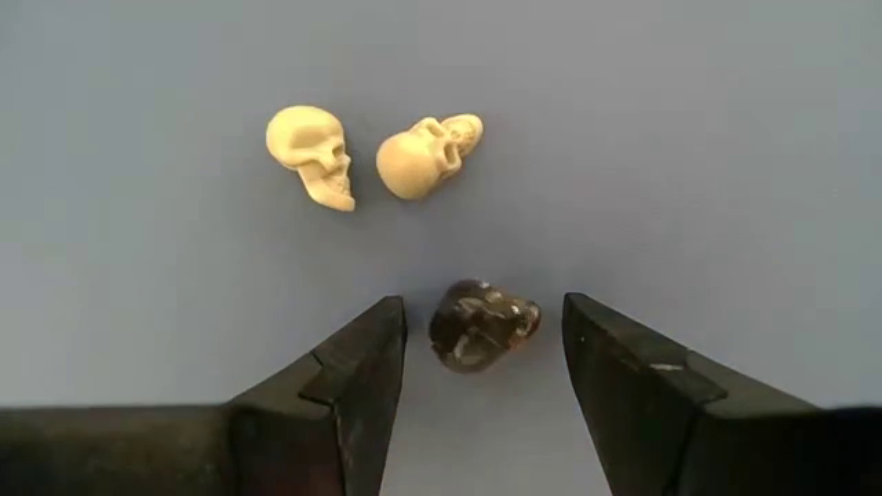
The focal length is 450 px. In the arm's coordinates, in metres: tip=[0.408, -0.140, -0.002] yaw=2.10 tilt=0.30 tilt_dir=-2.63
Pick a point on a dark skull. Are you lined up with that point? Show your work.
Dark skull: pixel (483, 327)
Spot straight below the gripper: (481, 322)
Error right in the picture ~ 0.000 m
Error up in the picture ~ 0.001 m
Picture right, in the arm's axes = (cos(yaw), sin(yaw)) = (cos(2.10), sin(2.10)) = (-0.505, 0.863)
Picture up, in the arm's axes = (-sin(yaw), cos(yaw)) = (-0.863, -0.505)
Move = error right * picture right + error up * picture up = 0.000 * (-0.505, 0.863) + 0.001 * (-0.863, -0.505) = (-0.001, -0.001) m
Target = tip + move = (0.408, -0.140) + (-0.001, -0.001) = (0.407, -0.141) m
Length of the move = sqrt((-0.001)**2 + (-0.001)**2) = 0.001 m
Lined up (within 0.02 m)? 0.001 < 0.02, so yes
